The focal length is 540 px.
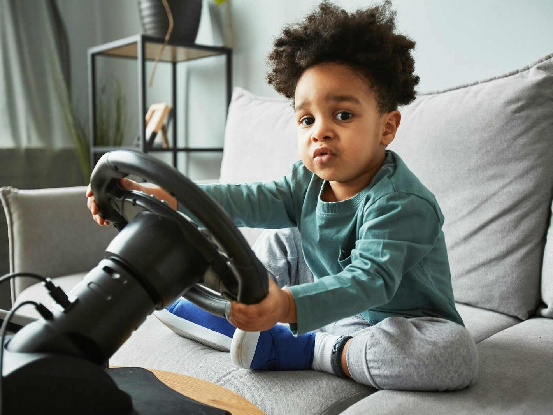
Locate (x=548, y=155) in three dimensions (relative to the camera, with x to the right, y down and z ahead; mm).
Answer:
(582, -111, 1170)

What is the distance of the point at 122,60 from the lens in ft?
9.56

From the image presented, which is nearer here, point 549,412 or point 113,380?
point 113,380

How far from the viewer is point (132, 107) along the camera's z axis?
115 inches

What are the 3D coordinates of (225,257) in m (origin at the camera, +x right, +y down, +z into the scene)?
(-0.06, 0.05, 0.60)

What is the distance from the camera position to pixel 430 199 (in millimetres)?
930

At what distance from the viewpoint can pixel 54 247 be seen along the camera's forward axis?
1531 mm

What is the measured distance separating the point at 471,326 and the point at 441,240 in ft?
0.74

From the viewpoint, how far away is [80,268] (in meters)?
1.60

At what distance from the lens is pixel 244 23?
2356mm

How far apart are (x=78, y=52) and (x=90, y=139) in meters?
0.47

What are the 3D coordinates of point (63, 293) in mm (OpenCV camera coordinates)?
(-223, 90, 566)

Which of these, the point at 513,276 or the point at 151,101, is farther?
the point at 151,101

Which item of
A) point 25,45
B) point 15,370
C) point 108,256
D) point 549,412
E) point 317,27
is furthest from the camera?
point 25,45

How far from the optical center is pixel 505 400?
31.1 inches

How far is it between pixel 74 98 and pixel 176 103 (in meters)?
0.61

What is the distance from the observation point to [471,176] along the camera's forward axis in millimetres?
1224

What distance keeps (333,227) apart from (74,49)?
2.38 m

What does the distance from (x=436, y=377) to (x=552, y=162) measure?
2.03 feet

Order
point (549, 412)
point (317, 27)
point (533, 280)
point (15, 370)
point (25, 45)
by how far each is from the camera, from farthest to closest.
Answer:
point (25, 45)
point (533, 280)
point (317, 27)
point (549, 412)
point (15, 370)

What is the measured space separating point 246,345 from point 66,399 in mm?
350

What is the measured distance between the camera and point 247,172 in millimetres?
1659

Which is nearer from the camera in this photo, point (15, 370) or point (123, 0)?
point (15, 370)
